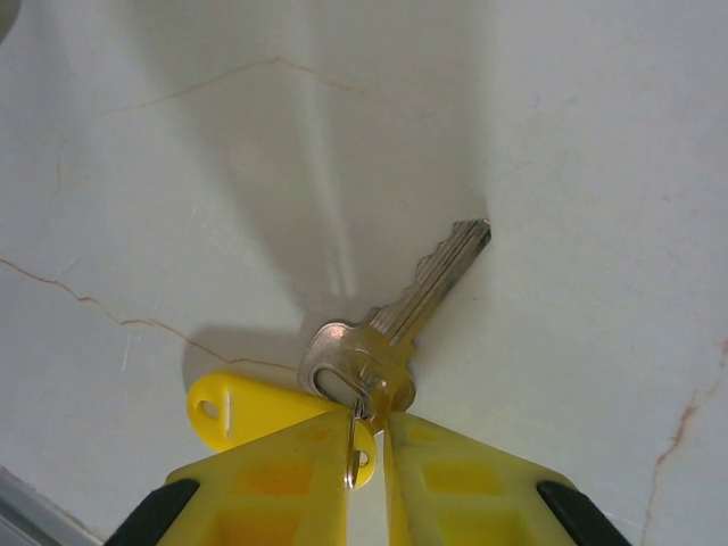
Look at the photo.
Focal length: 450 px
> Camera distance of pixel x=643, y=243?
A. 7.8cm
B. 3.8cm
A
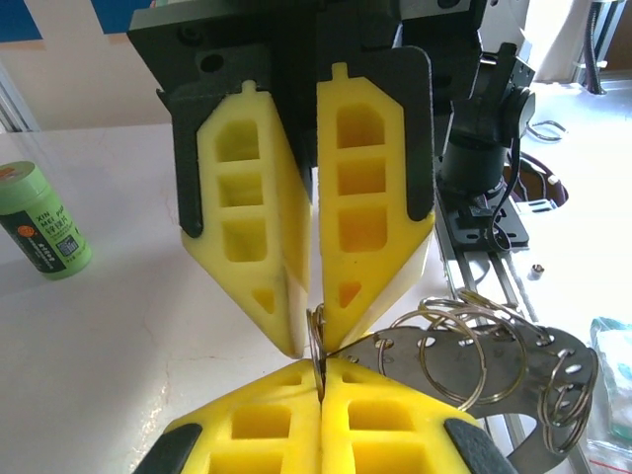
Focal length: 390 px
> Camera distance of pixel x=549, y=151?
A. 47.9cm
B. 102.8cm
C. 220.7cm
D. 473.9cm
A
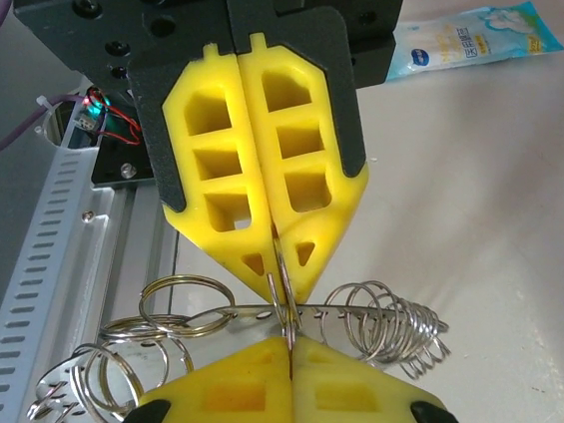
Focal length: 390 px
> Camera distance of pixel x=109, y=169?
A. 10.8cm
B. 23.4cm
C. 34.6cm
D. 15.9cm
C
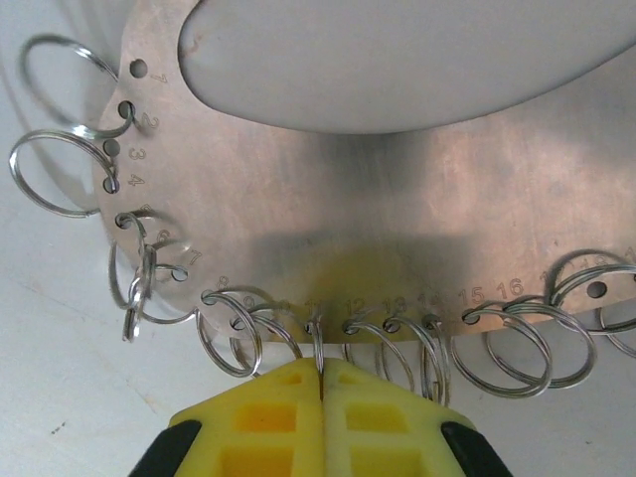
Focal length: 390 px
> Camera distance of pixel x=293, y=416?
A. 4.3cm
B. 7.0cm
B
